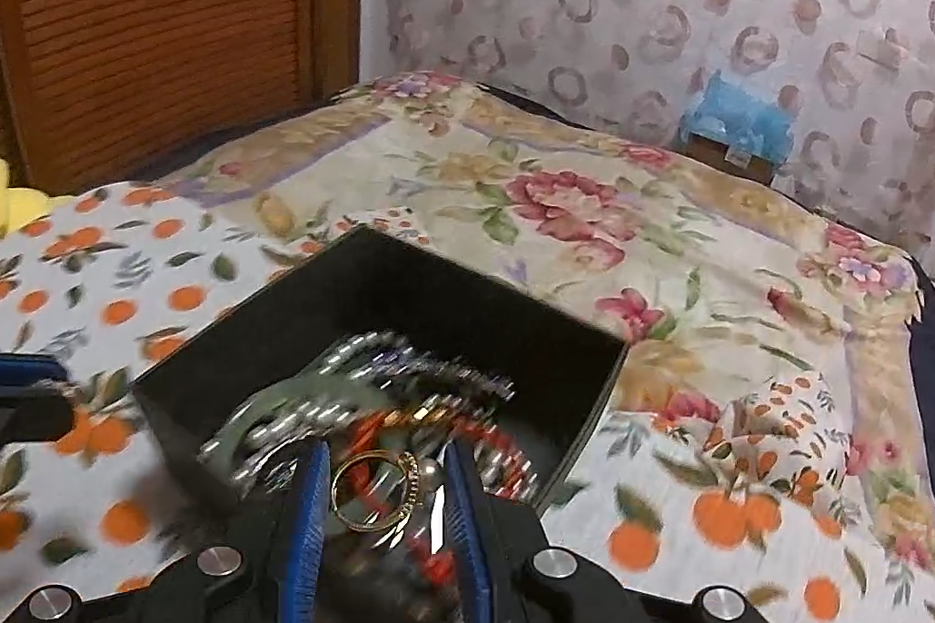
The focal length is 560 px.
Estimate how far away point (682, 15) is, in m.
1.461
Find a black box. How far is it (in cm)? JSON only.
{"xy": [371, 281], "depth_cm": 25.5}
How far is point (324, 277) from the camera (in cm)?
23.8
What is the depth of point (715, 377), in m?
0.628
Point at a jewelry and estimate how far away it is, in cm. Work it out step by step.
Pixel: (406, 461)
Edges: (375, 449), (375, 532)
Size in the image = 532 − 449 = 83 px
Physical size ≈ 2.7 cm
Distance from the camera = focal length × physical size / size in the image = 560 × 2.7 / 83 = 18.2 cm
